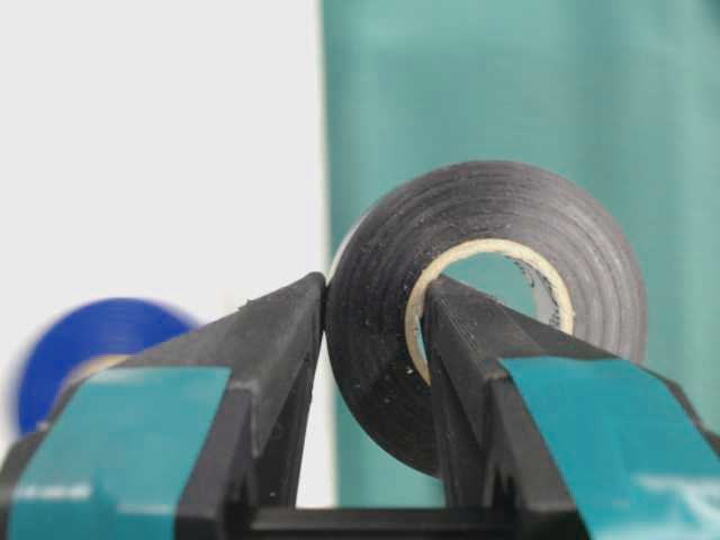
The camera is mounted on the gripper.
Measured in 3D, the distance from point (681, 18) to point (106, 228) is 22 cm.
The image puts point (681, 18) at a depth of 26 cm.
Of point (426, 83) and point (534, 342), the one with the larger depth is point (426, 83).
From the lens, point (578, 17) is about 26 cm away.
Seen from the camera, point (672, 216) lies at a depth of 25 cm.
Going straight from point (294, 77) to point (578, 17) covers 10 cm.
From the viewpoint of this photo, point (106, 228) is 25 cm away.
